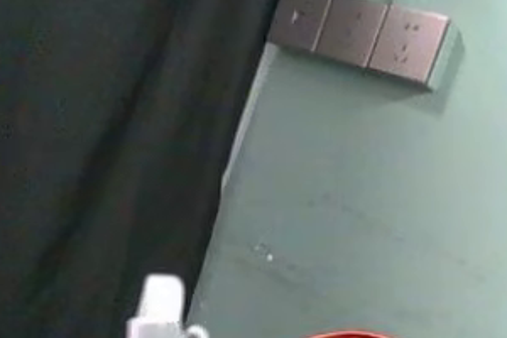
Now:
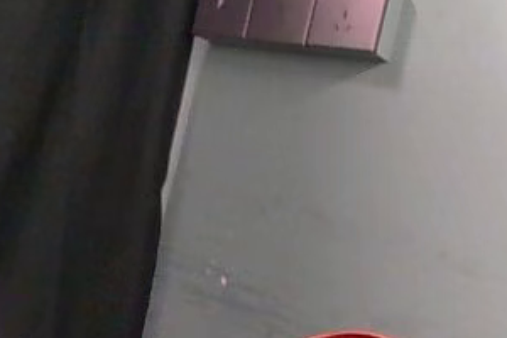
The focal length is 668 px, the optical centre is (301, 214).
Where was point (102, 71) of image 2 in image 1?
[185, 67]
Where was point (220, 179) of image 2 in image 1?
[275, 171]
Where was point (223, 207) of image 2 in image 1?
[276, 195]
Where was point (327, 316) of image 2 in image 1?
[356, 300]
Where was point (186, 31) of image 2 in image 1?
[261, 37]
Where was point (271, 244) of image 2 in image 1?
[315, 232]
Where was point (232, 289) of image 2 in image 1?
[276, 265]
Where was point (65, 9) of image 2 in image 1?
[161, 11]
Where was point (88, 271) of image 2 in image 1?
[154, 236]
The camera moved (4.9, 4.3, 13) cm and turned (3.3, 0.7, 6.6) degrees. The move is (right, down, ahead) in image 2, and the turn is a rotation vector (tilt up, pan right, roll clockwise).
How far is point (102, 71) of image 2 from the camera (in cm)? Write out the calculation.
Match in image 1: (185, 67)
Lens distortion: small
Without the rotation = (185, 67) rotated by (-3.3, -0.7, -6.6) degrees = (164, 121)
Parallax in x = 164 − 102 = 62 px
Pixels from centre = 164 − 301 = -137 px
Depth = (focal length × move right − pixels from centre × move ahead) ÷ parallax = (668 × 4.9 − (-137) × 13) ÷ 62 = (3273.2 − (-1781)) ÷ 62 = 5054.2 ÷ 62 = 81.5 cm
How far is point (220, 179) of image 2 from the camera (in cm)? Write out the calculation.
Match in image 1: (275, 171)
Lens distortion: small
Without the rotation = (275, 171) rotated by (-3.3, -0.7, -6.6) degrees = (264, 213)
Parallax in x = 264 − 220 = 44 px
Pixels from centre = 264 − 301 = -37 px
Depth = (focal length × move right − pixels from centre × move ahead) ÷ parallax = (668 × 4.9 − (-37) × 13) ÷ 44 = (3273.2 − (-481)) ÷ 44 = 3754.2 ÷ 44 = 85.3 cm
